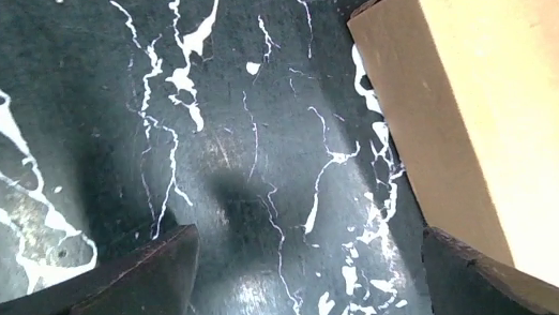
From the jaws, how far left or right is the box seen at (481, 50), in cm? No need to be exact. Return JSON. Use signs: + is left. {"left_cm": -7}
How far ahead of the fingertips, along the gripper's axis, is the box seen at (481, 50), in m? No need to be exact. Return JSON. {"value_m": 0.07}
